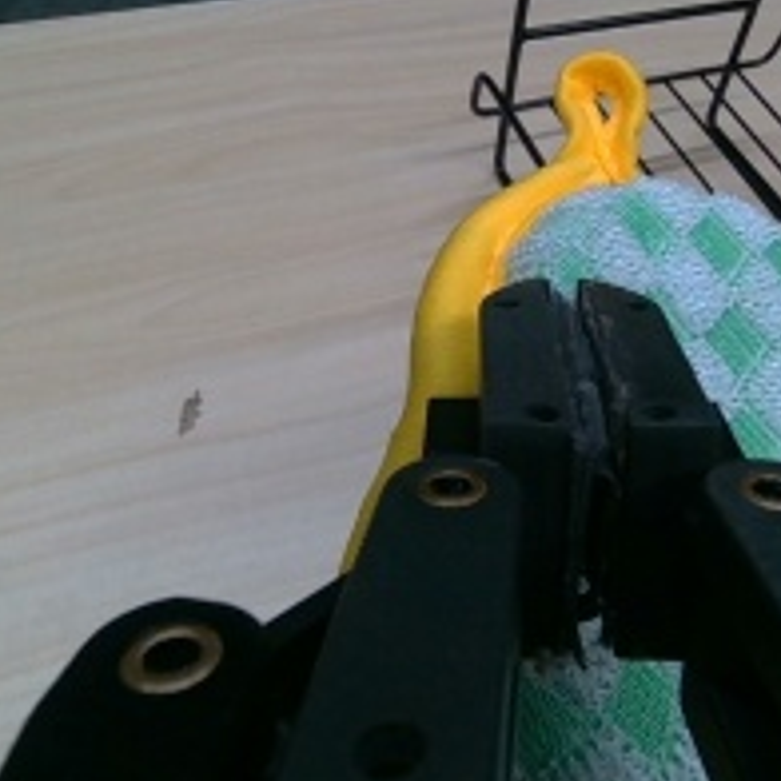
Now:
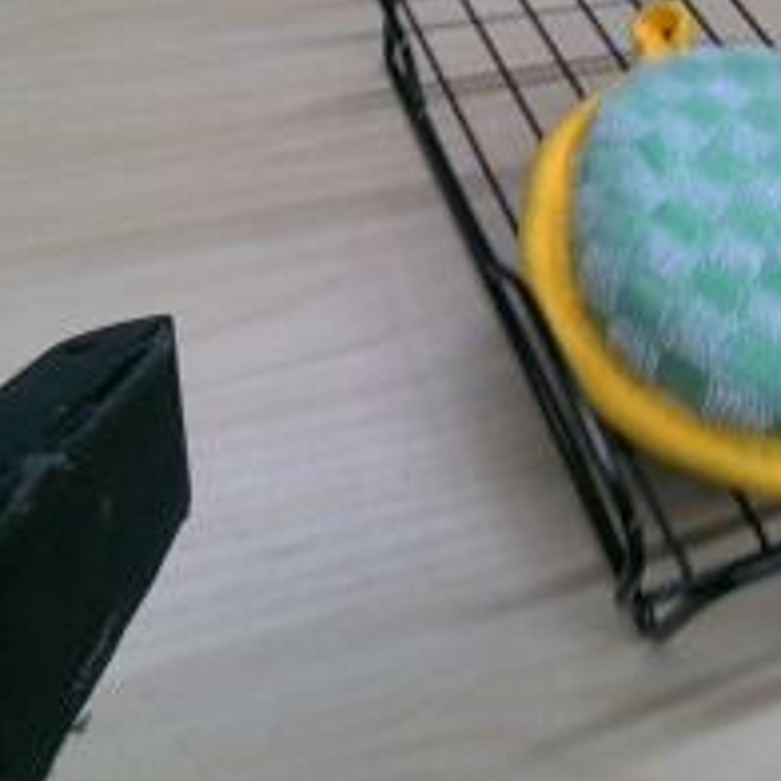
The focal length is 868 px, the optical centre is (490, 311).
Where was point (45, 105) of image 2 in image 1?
[236, 219]
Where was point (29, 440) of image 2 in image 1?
on the gripper
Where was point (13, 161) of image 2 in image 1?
[222, 267]
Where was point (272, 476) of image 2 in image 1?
hidden
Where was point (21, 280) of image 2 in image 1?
[248, 362]
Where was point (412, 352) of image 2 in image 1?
hidden
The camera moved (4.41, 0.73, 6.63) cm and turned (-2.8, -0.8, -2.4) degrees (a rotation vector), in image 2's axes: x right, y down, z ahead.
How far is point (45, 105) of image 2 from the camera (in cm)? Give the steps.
Same point in image 1: (236, 219)
Lens distortion: small
Without the rotation = (236, 219) rotated by (2.8, 0.8, 2.4) degrees = (252, 166)
Parallax in x = 252 - 45 = 207 px
Pixels from centre = 252 - 490 = -238 px
Depth = (focal length * move right - pixels from centre * move ahead) / parallax = (868 * 4.41 - (-238) * 6.63) / 207 = (3827.88 - (-1577.94)) / 207 = 5405.82 / 207 = 26.1 cm
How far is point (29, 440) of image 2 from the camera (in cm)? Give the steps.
Same point in image 1: it moves with the camera, so can't triangulate
Depth ≈ 6.9 cm
